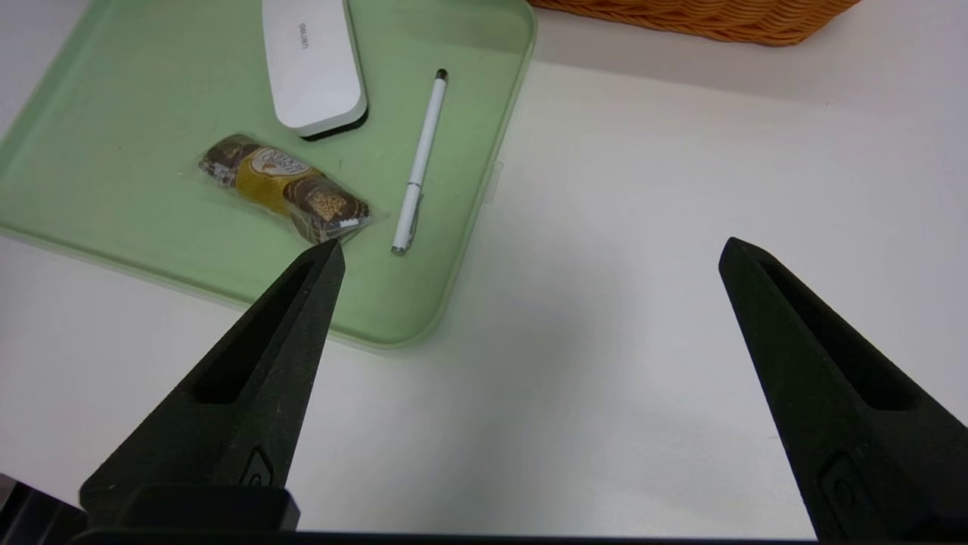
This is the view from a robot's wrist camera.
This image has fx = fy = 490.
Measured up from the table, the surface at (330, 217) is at 3.2 centimeters.
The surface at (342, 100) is 2.7 centimeters above the table.
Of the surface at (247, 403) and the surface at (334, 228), the surface at (334, 228) is lower.
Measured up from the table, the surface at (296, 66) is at 3.2 centimeters.
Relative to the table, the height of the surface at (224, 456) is 22.2 centimeters.
